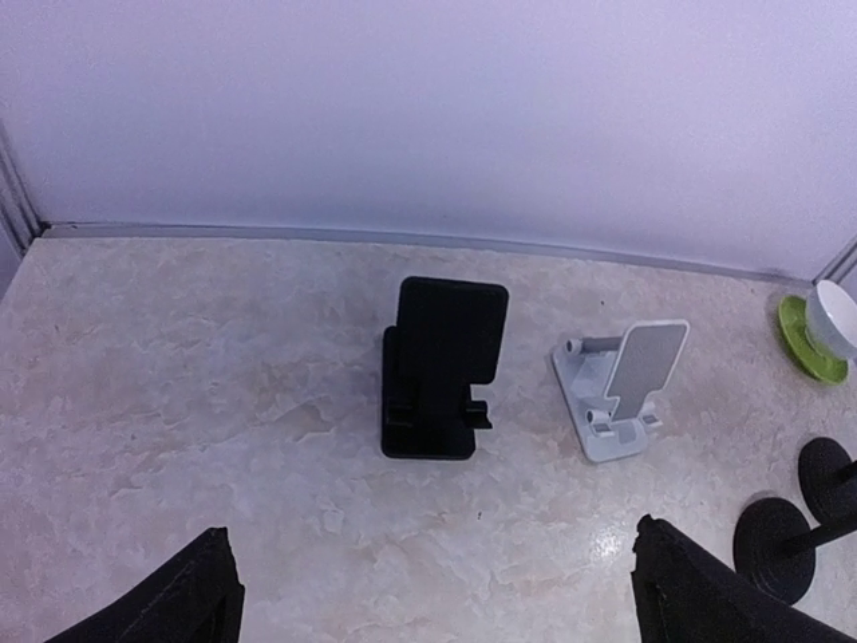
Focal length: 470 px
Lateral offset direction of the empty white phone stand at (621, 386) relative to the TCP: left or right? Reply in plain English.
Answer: With the gripper as reference, the empty white phone stand at (621, 386) sits to the right.
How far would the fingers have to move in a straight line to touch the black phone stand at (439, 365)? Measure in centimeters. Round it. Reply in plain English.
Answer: The gap from the gripper tips to the black phone stand at (439, 365) is around 21 centimeters.
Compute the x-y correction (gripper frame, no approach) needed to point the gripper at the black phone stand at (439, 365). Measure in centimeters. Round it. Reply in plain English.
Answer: To center the black phone stand at (439, 365) on the tool axis, the gripper moves 1 centimeter to the right and 7 centimeters down.
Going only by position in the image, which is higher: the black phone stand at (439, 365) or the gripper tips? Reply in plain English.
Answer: The black phone stand at (439, 365) is higher in the image.
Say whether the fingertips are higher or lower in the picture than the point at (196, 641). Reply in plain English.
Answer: In the picture, the fingertips appear higher than the point at (196, 641).
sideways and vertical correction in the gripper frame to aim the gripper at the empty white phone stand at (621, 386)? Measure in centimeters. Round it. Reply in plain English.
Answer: The alignment correction needed for the empty white phone stand at (621, 386) in the end effector's frame is 14 centimeters to the right and 10 centimeters down.
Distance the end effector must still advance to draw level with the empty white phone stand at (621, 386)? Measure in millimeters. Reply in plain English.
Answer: The forward offset of the empty white phone stand at (621, 386) from the gripper's fingertips along the tool axis is 217 millimeters.
